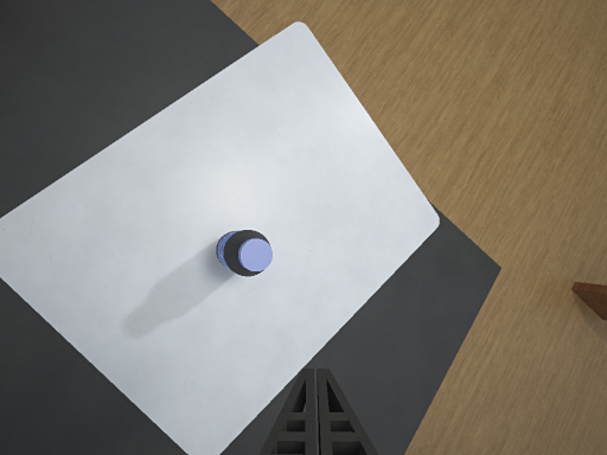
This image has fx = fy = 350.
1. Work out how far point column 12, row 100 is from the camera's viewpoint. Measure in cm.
36.8cm
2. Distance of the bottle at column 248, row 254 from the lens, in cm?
31.7cm
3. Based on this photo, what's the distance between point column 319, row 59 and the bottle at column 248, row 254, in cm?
31.7cm
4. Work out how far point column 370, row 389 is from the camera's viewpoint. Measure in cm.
50.2cm
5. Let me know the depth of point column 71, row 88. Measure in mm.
387mm
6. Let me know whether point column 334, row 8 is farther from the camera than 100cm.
yes
